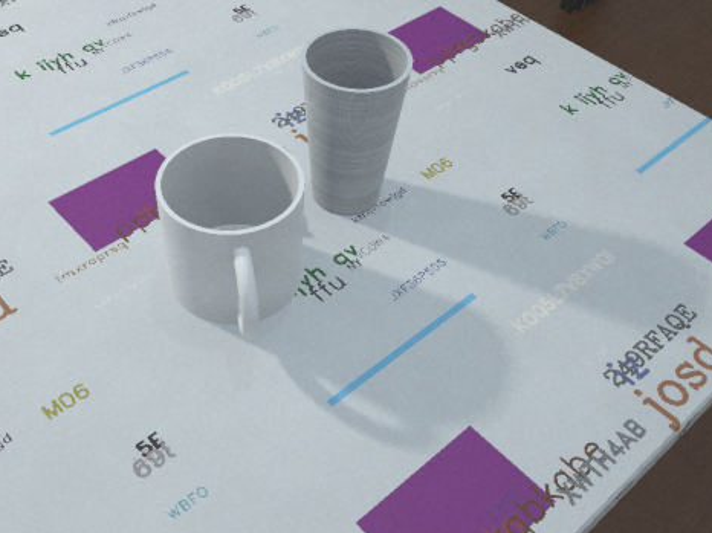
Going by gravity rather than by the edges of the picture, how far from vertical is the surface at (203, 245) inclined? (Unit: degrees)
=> About 0 degrees.
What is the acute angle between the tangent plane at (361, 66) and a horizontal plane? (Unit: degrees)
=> About 85 degrees.
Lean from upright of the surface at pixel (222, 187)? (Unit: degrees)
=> About 0 degrees.
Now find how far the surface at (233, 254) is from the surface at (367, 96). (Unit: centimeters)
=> About 12.3 cm.
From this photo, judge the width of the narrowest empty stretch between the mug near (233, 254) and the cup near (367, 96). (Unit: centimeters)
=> About 3.3 cm.
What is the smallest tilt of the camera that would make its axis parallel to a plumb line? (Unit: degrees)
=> About 42 degrees.
